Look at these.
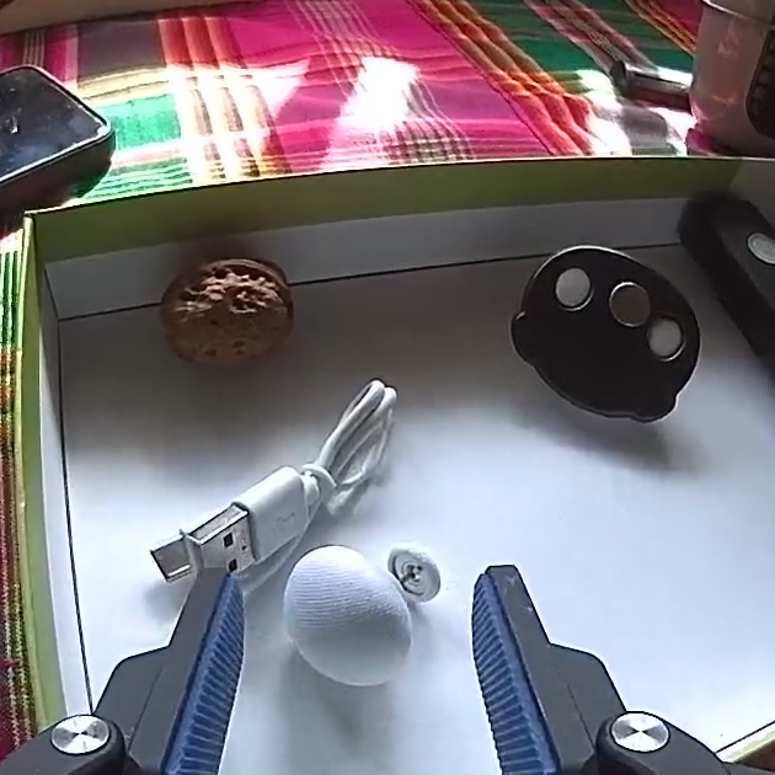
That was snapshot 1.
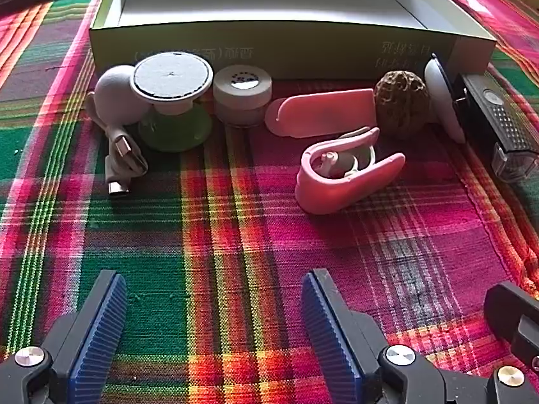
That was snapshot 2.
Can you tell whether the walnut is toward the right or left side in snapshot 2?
Right.

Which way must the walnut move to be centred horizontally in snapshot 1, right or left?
Right.

